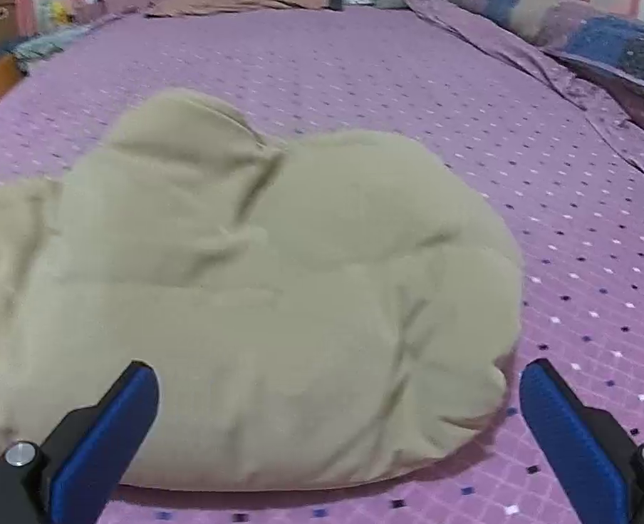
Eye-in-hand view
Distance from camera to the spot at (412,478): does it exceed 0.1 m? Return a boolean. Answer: true
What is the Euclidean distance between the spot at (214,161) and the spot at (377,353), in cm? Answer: Somewhere around 14.2 cm.
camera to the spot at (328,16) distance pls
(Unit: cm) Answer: Around 128.8 cm.
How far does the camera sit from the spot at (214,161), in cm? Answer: Looks like 24.7 cm.
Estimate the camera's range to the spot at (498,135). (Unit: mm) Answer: About 631 mm from the camera.
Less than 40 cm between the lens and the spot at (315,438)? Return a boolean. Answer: true
